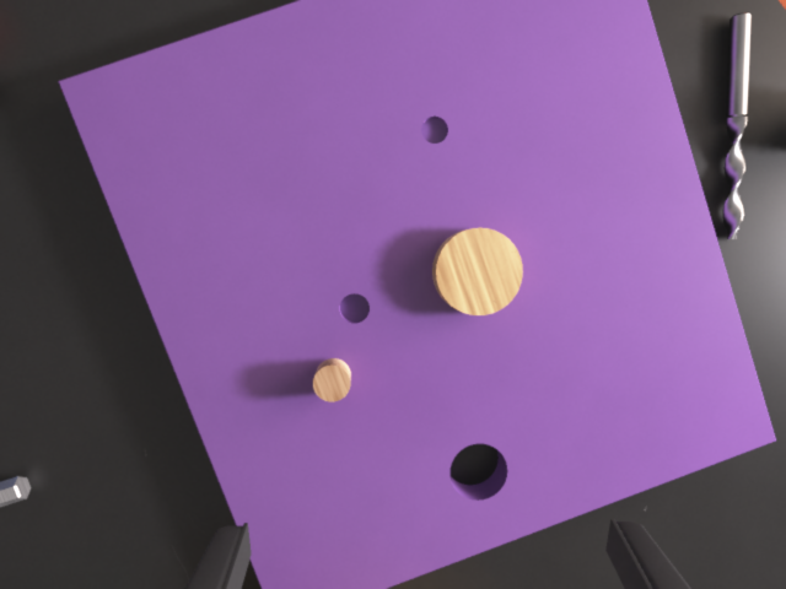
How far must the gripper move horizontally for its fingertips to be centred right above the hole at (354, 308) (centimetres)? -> 5 centimeters
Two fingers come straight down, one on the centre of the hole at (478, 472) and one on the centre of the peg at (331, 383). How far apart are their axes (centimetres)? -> 6 centimeters
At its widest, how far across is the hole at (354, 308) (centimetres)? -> 1 centimeter
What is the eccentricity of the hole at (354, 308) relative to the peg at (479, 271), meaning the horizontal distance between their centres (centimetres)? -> 4 centimeters
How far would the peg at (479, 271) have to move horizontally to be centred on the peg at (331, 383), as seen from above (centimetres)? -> 6 centimeters
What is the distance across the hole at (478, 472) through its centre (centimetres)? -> 2 centimeters
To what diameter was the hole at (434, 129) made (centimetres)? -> 1 centimeter
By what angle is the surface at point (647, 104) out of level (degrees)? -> 0°
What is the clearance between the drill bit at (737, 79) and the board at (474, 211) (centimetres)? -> 1 centimeter
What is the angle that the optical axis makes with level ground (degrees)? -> 84°
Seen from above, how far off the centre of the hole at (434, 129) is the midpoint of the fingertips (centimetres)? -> 11 centimeters
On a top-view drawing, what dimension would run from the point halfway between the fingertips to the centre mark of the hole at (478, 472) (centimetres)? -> 3 centimeters
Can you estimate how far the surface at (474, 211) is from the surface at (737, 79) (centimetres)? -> 11 centimeters
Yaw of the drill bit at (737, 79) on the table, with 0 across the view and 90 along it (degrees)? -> 89°
